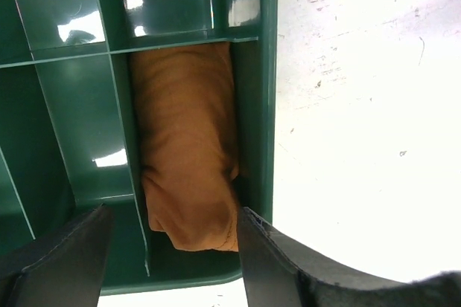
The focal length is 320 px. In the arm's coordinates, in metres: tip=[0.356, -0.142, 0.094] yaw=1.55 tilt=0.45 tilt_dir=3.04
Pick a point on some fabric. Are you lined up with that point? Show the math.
Fabric: at (182, 75)
Where the gripper would land: (172, 191)
Offset right in the image ≈ 0.006 m
Offset up in the image ≈ 0.057 m
Image right, in the arm's axes = (cos(yaw), sin(yaw)) = (cos(1.55), sin(1.55)) = (0.021, 1.000)
Image up, in the arm's axes = (-sin(yaw), cos(yaw)) = (-1.000, 0.021)
Move = offset right × image right + offset up × image up = 0.006 × (0.021, 1.000) + 0.057 × (-1.000, 0.021) = (-0.057, 0.007) m
New position = tip + move = (0.356, -0.142) + (-0.057, 0.007) = (0.299, -0.135) m
Length of the move = √((-0.057)² + 0.007²) = 0.057 m
Lined up (within 0.02 m)? 0.057 ≥ 0.02, so no
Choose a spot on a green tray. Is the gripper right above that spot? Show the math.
Green tray: at (4, 152)
Where the gripper would land: (172, 191)
Offset right in the image ≈ -0.080 m
Offset up in the image ≈ 0.024 m
Image right, in the arm's axes = (cos(yaw), sin(yaw)) = (cos(1.55), sin(1.55)) = (0.021, 1.000)
Image up, in the arm's axes = (-sin(yaw), cos(yaw)) = (-1.000, 0.021)
Move = offset right × image right + offset up × image up = -0.080 × (0.021, 1.000) + 0.024 × (-1.000, 0.021) = (-0.026, -0.079) m
New position = tip + move = (0.356, -0.142) + (-0.026, -0.079) = (0.330, -0.221) m
Length of the move = √((-0.026)² + (-0.079)²) = 0.083 m
Lined up (within 0.02 m)? 0.083 ≥ 0.02, so no
